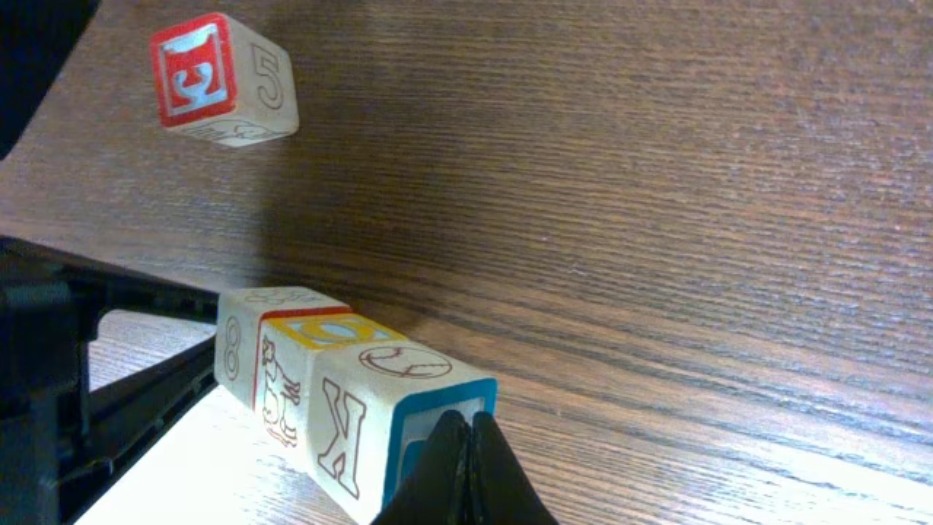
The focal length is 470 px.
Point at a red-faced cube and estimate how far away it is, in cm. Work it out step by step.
Pixel: (222, 70)
Edges: (156, 90), (290, 70)
Size in pixels = √((290 - 156)² + (90 - 70)²) = 135 px
Real size ≈ 4.2 cm
Depth = focal length × real size / size in pixels = 470 × 4.2 / 135 = 14.6 cm
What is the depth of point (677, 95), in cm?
13.4
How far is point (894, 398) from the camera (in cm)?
12.3
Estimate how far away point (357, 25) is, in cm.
16.1
